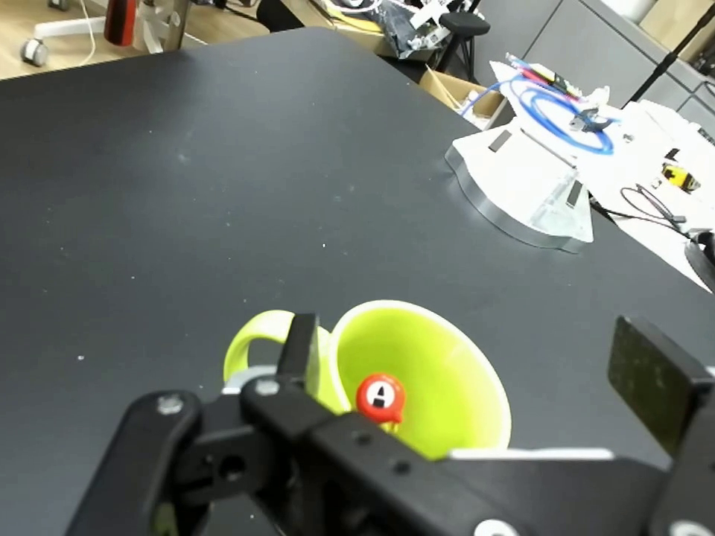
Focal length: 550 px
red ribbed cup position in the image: not in this picture
far object the spot at pixel <411, 32> vs the spot at pixel <214, 394>: spot at pixel <411, 32>
cup in view: yes
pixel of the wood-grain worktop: not visible
